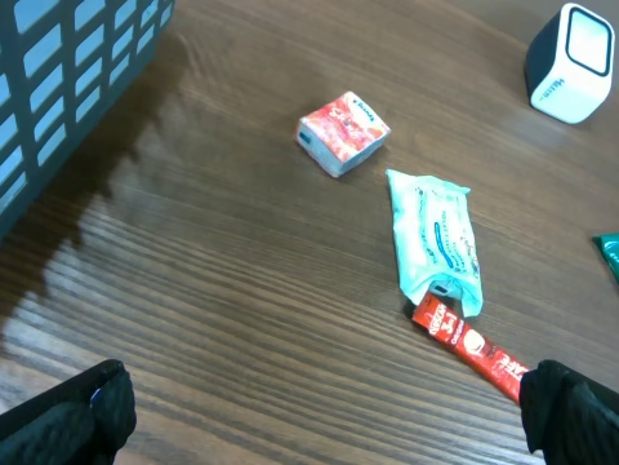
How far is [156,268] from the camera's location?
0.912 feet

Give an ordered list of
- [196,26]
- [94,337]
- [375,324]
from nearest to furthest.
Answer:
[94,337]
[375,324]
[196,26]

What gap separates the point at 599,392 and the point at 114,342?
245 millimetres

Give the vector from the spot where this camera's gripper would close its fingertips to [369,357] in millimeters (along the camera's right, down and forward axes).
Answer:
(38, 54, 199)

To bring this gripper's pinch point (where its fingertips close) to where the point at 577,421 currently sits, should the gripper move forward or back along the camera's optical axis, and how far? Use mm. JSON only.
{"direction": "back", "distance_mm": 20}

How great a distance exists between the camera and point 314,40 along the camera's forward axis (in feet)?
1.467

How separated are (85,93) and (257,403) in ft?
0.710

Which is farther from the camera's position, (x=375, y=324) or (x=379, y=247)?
(x=379, y=247)

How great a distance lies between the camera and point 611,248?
426mm

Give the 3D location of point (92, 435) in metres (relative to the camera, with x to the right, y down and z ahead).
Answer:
(-0.042, 0.040, 0.083)

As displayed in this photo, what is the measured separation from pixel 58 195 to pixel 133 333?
0.106 metres

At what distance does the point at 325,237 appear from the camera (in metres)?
0.330

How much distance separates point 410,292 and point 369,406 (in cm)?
8.4

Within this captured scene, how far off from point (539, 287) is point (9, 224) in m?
0.416

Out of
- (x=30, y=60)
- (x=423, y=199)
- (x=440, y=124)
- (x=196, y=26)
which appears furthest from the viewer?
(x=440, y=124)

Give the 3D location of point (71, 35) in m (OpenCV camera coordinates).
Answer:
(-0.116, -0.096, 0.210)

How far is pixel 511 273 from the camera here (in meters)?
0.377

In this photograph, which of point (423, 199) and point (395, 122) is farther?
point (395, 122)

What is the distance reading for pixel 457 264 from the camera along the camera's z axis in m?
0.309

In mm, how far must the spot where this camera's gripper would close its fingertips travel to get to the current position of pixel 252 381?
181

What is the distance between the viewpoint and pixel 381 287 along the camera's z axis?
12.78 inches

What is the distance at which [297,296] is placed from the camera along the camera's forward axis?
29.9 cm

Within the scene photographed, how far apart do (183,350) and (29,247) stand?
11.2 centimetres

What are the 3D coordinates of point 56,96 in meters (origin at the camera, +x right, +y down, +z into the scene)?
(-0.134, -0.072, 0.228)

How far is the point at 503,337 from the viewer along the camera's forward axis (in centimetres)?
33.9

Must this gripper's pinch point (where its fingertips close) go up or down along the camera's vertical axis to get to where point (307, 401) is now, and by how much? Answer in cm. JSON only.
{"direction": "down", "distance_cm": 7.3}

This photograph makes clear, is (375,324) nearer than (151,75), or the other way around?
(375,324)
